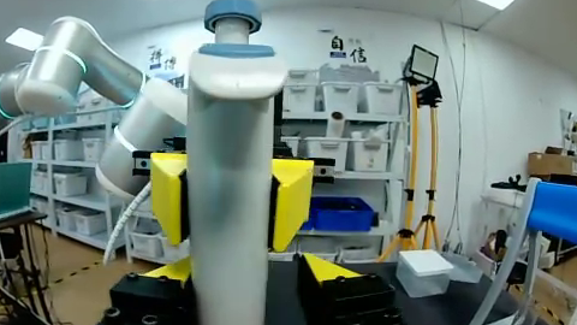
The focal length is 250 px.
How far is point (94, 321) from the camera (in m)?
1.14
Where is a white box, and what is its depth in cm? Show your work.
Location: (316, 147)
Endpoints: (306, 153), (347, 155)
Span in pixels = √((347 − 306)² + (155 − 153)²) = 41 px
True span ≈ 28.5 cm
Depth = focal length × true span ÷ span in pixels = 250 × 28.5 ÷ 41 = 173.8 cm
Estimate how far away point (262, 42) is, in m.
2.36
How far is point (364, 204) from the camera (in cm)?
189.3
